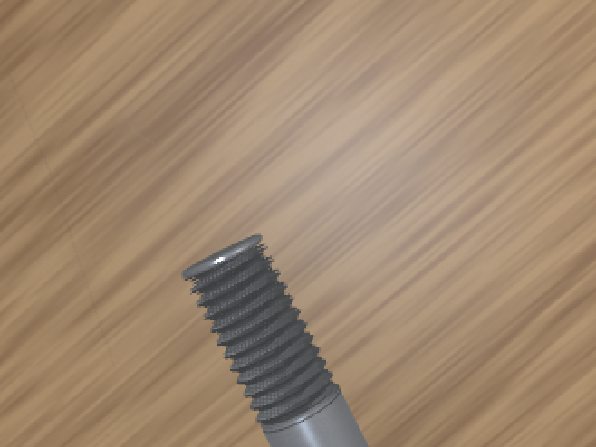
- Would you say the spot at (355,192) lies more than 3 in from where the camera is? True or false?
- true
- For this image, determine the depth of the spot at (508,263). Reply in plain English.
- The camera is 6.5 in from the spot at (508,263).
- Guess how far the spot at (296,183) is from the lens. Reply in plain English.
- About 6.6 in.
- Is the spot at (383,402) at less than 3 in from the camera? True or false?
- false
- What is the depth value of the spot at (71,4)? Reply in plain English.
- I'd say 6.6 in.
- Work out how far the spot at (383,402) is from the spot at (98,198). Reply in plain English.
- 2.7 in or so.
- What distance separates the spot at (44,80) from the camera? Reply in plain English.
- Estimated at 6.7 in.
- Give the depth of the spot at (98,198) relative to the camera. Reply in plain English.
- 6.7 in.
